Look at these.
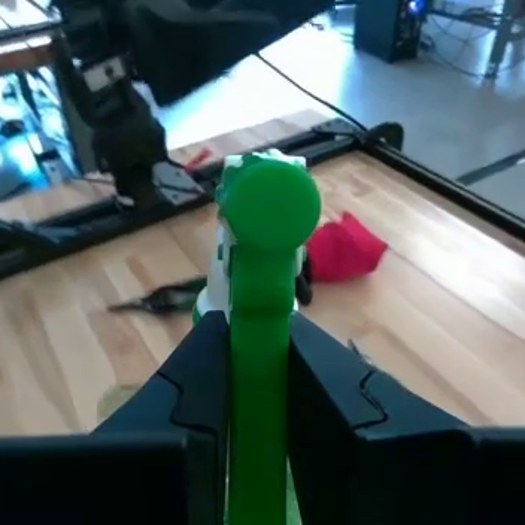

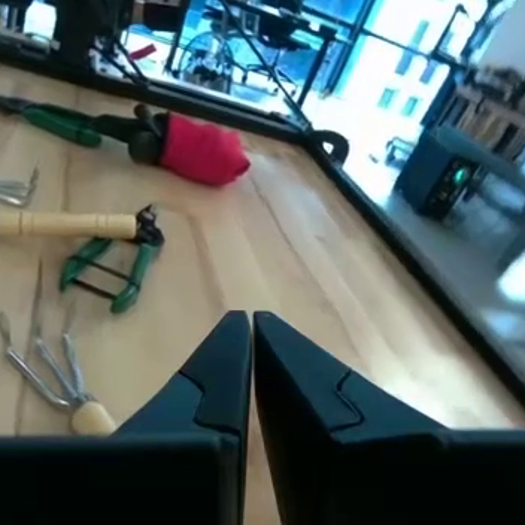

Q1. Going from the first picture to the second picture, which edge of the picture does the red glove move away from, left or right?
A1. right

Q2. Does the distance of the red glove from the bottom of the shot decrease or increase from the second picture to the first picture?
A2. decrease

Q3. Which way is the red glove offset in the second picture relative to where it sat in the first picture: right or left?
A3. left

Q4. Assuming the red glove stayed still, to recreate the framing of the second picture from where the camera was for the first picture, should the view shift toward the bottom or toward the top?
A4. toward the bottom

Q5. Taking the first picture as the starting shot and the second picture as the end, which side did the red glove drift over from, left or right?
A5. right

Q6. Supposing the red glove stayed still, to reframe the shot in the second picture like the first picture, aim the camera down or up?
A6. up

